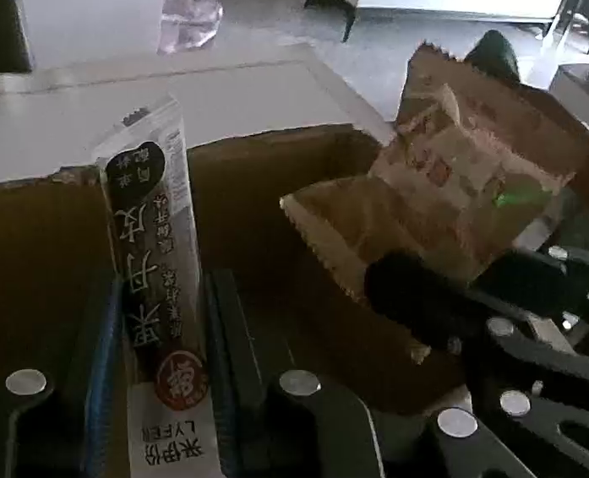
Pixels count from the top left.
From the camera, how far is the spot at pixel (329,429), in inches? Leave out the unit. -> 3.0
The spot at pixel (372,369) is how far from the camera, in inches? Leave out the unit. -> 12.2
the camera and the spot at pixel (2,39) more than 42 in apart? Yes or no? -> no
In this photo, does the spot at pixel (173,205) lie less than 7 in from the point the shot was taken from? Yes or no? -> yes
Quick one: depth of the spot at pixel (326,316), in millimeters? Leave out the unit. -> 336
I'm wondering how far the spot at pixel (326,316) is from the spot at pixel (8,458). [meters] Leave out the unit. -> 0.284
